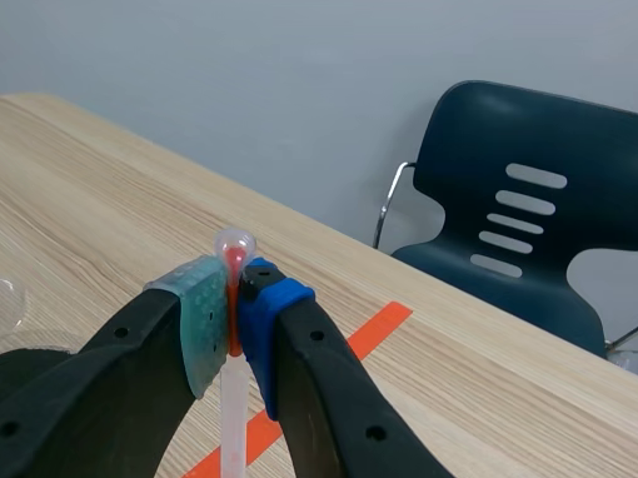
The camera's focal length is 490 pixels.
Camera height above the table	23.7 cm
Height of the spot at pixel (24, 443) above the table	18.2 cm
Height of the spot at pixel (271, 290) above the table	17.6 cm
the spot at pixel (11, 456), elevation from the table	18.3 cm
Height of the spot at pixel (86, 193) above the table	0.0 cm
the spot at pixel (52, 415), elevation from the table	18.2 cm
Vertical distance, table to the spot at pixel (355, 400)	18.4 cm
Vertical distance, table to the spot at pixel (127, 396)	17.2 cm
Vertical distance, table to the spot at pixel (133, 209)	0.0 cm
